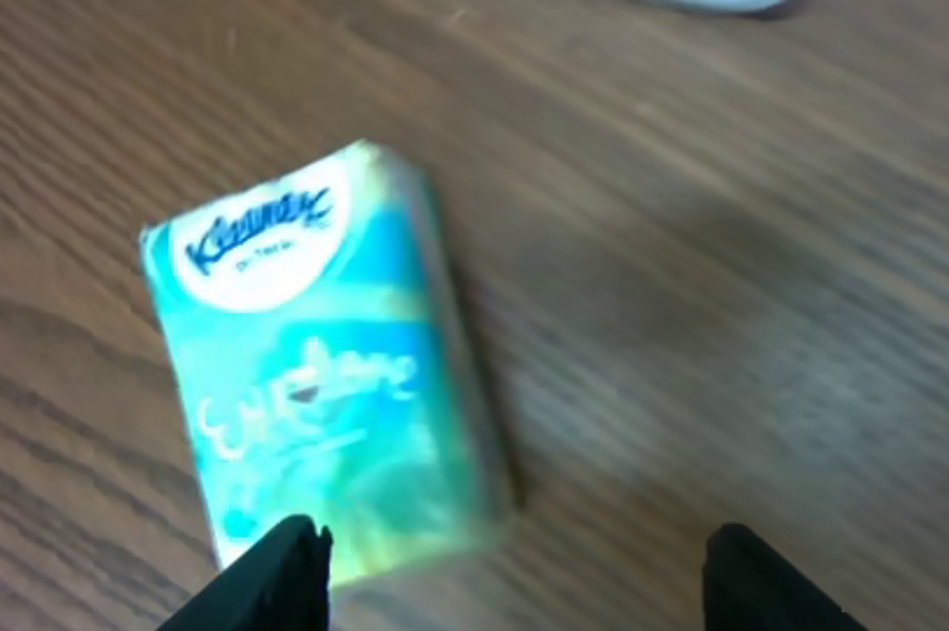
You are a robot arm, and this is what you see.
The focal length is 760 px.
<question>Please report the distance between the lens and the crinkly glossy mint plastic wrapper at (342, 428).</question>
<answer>Approximately 13.0 centimetres</answer>
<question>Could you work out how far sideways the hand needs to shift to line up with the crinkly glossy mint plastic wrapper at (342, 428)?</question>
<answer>Left by 3.3 centimetres</answer>
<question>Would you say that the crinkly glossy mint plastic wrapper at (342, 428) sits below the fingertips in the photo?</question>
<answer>No</answer>
